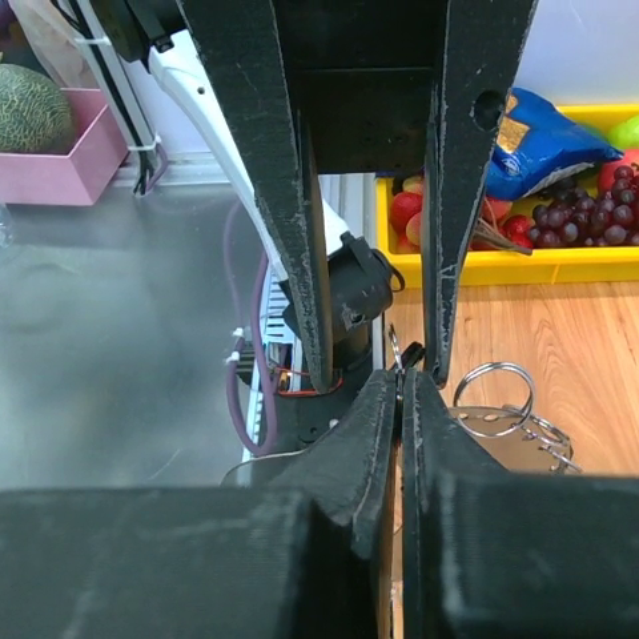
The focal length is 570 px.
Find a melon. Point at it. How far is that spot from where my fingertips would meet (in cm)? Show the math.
Where the fingertips would meet: at (376, 385), depth: about 14.9 cm
Melon: at (15, 109), depth: about 64.3 cm
Forward = object depth - fingertip depth = 64.3 - 14.9 = 49.4 cm
Right of the fingertips: about -43.0 cm
Down from the fingertips: about -25.3 cm
Total distance = sqrt(forward^2 + right^2 + down^2) = sqrt(49.4^2 + (-43.0)^2 + (-25.3)^2) = 70.2 cm
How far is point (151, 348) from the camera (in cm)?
58.7
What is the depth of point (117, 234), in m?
0.678
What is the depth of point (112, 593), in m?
0.030
